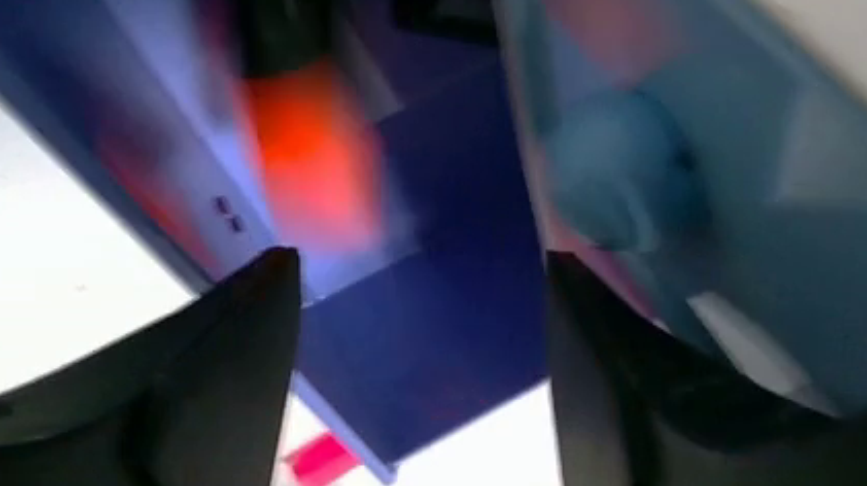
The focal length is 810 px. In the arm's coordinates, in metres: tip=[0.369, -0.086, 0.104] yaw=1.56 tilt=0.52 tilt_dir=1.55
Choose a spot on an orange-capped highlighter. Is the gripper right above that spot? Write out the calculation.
Orange-capped highlighter: at (293, 66)
Going straight down, the gripper lands at: (276, 43)
Gap right in the image ≈ 0.003 m
Gap up in the image ≈ -0.009 m
Image right, in the arm's axes = (cos(yaw), sin(yaw)) = (cos(1.56), sin(1.56)) = (0.011, 1.000)
Image up, in the arm's axes = (-sin(yaw), cos(yaw)) = (-1.000, 0.011)
Move = gap right × image right + gap up × image up = 0.003 × (0.011, 1.000) + (-0.009) × (-1.000, 0.011) = (0.009, 0.003) m
Goal = tip + move = (0.369, -0.086) + (0.009, 0.003) = (0.378, -0.083) m
Distance to move = √(0.009² + 0.003²) = 0.009 m
Lined up (within 0.02 m)? 0.009 < 0.02, so yes
